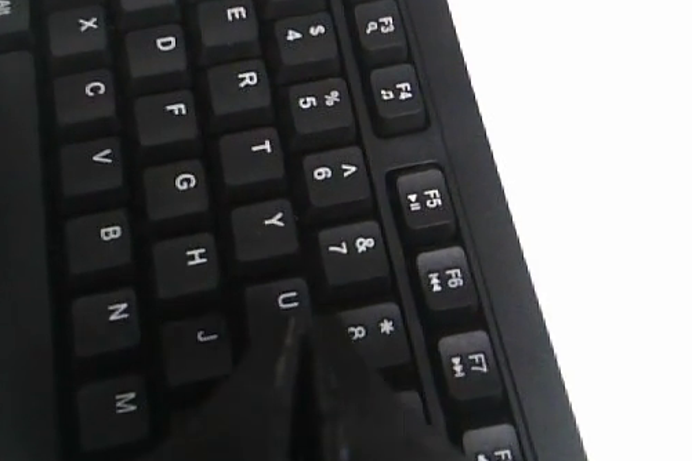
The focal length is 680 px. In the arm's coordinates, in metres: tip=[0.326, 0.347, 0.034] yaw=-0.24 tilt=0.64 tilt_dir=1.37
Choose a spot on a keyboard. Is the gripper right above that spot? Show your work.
Keyboard: at (195, 133)
Where the gripper would land: (303, 402)
Gap right in the image ≈ -0.027 m
Gap up in the image ≈ 0.062 m
Image right, in the arm's axes = (cos(yaw), sin(yaw)) = (cos(-0.24), sin(-0.24)) = (0.971, -0.238)
Image up, in the arm's axes = (-sin(yaw), cos(yaw)) = (0.238, 0.971)
Move = gap right × image right + gap up × image up = -0.027 × (0.971, -0.238) + 0.062 × (0.238, 0.971) = (-0.011, 0.067) m
New position = tip + move = (0.326, 0.347) + (-0.011, 0.067) = (0.315, 0.414) m
Length of the move = √((-0.011)² + 0.067²) = 0.068 m
Lined up (within 0.02 m)? 0.068 ≥ 0.02, so no
